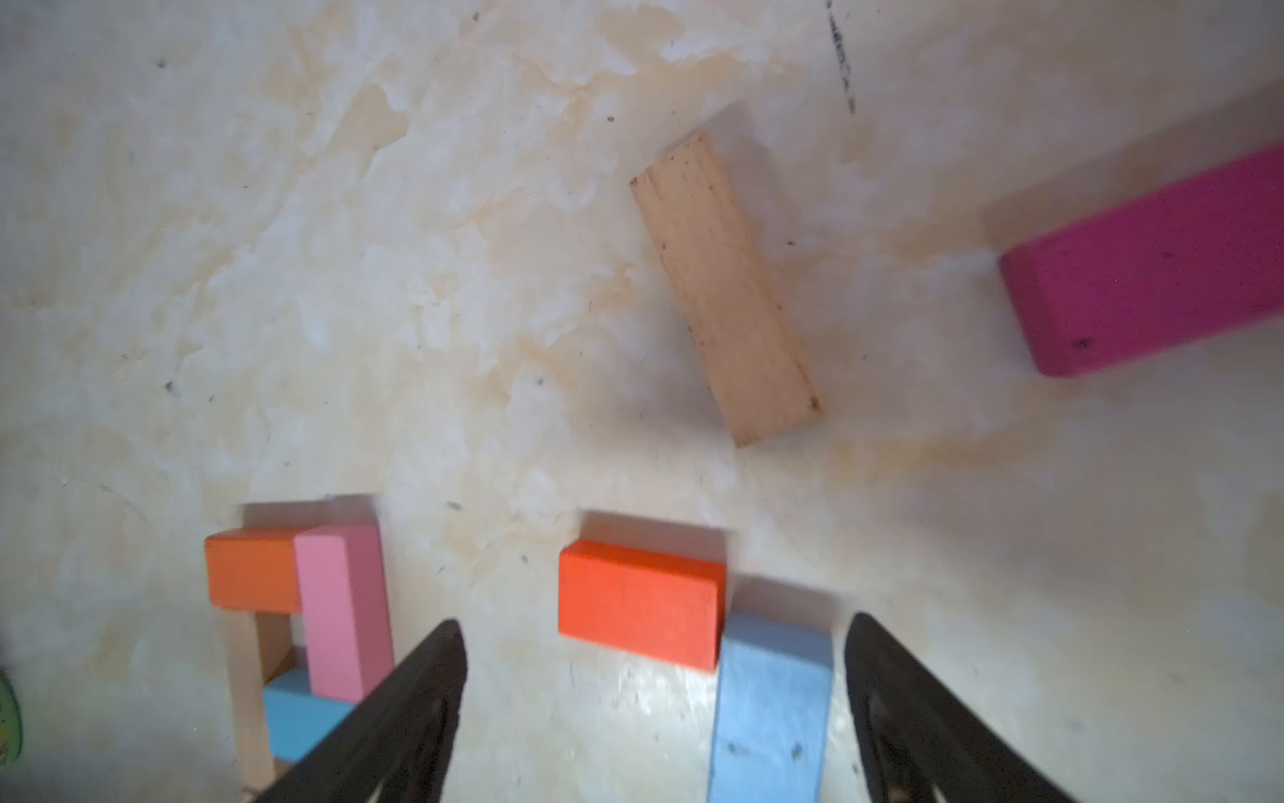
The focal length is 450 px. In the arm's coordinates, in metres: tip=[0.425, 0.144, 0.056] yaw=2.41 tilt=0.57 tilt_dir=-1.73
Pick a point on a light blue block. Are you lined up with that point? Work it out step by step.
Light blue block: at (778, 659)
Going straight down, the gripper lands at: (685, 591)
Gap right in the image ≈ 0.024 m
Gap up in the image ≈ -0.012 m
Image right, in the arm's axes = (cos(yaw), sin(yaw)) = (cos(2.41), sin(2.41)) = (-0.744, 0.668)
Image up, in the arm's axes = (-sin(yaw), cos(yaw)) = (-0.668, -0.744)
Move = gap right · image right + gap up · image up = 0.024 · (-0.744, 0.668) + (-0.012) · (-0.668, -0.744) = (-0.010, 0.025) m
Goal = tip + move = (0.425, 0.144) + (-0.010, 0.025) = (0.415, 0.169) m
Length of the move = √((-0.010)² + 0.025²) = 0.027 m
Lined up (within 0.02 m)? 0.027 ≥ 0.02, so no
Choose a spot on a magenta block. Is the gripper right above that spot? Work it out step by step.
Magenta block: at (336, 553)
Going straight down, the gripper lands at: (685, 591)
Gap right in the image ≈ -0.136 m
Gap up in the image ≈ -0.005 m, after correcting for the viewing angle (in raw pixels, the point is above the landing spot)
Image right, in the arm's axes = (cos(yaw), sin(yaw)) = (cos(2.41), sin(2.41)) = (-0.744, 0.668)
Image up, in the arm's axes = (-sin(yaw), cos(yaw)) = (-0.668, -0.744)
Move = gap right · image right + gap up · image up = -0.136 · (-0.744, 0.668) + (-0.005) · (-0.668, -0.744) = (0.105, -0.087) m
Goal = tip + move = (0.425, 0.144) + (0.105, -0.087) = (0.530, 0.057) m
Length of the move = √(0.105² + (-0.087)²) = 0.136 m
Lined up (within 0.02 m)? 0.136 ≥ 0.02, so no
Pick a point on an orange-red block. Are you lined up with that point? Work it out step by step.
Orange-red block: at (644, 603)
Going straight down, the gripper lands at: (685, 591)
Gap right in the image ≈ -0.012 m
Gap up in the image ≈ -0.004 m
Image right, in the arm's axes = (cos(yaw), sin(yaw)) = (cos(2.41), sin(2.41)) = (-0.744, 0.668)
Image up, in the arm's axes = (-sin(yaw), cos(yaw)) = (-0.668, -0.744)
Move = gap right · image right + gap up · image up = -0.012 · (-0.744, 0.668) + (-0.004) · (-0.668, -0.744) = (0.012, -0.005) m
Goal = tip + move = (0.425, 0.144) + (0.012, -0.005) = (0.437, 0.139) m
Length of the move = √(0.012² + (-0.005)²) = 0.013 m
Lined up (within 0.02 m)? 0.013 < 0.02, so yes
